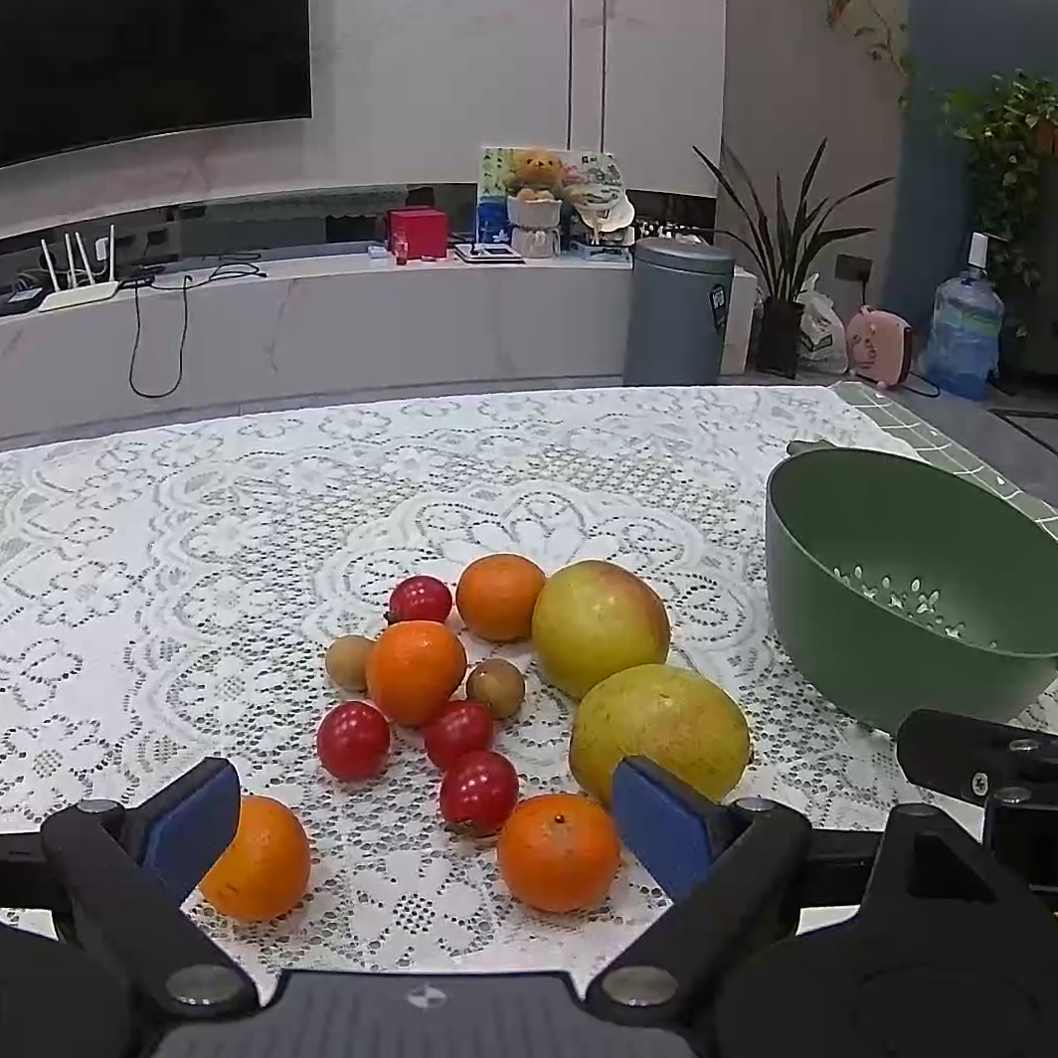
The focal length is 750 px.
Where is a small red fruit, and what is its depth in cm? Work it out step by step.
Location: (478, 792)
Edges: (465, 832), (492, 751)
Apparent size = sqrt((492 - 465)^2 + (832 - 751)^2) = 85 px
Real size ≈ 3.3 cm
Depth = focal length * real size / apparent size = 750 * 3.3 / 85 = 29.1 cm
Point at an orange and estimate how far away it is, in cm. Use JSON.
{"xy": [258, 877], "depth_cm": 23.7}
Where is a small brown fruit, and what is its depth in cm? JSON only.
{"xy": [495, 684], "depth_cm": 32.7}
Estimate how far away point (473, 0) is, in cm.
148.5
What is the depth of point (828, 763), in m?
0.306
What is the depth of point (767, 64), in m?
1.651
